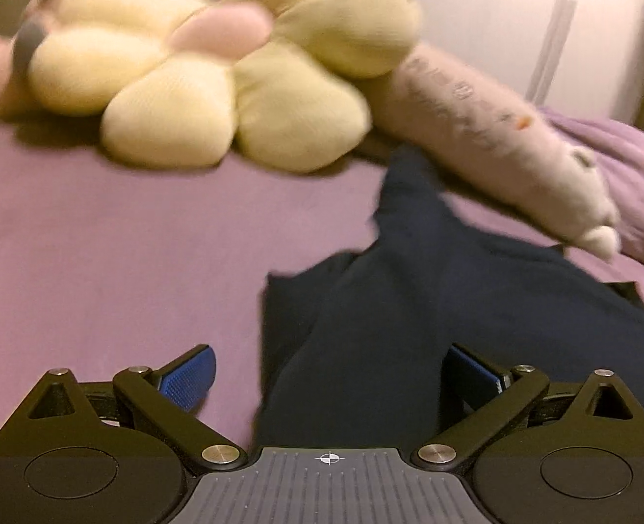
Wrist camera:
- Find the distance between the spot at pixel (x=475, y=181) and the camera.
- 471 millimeters.
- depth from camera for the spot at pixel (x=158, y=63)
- That's 354 millimeters.
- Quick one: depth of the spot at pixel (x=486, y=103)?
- I'd estimate 411 millimeters.
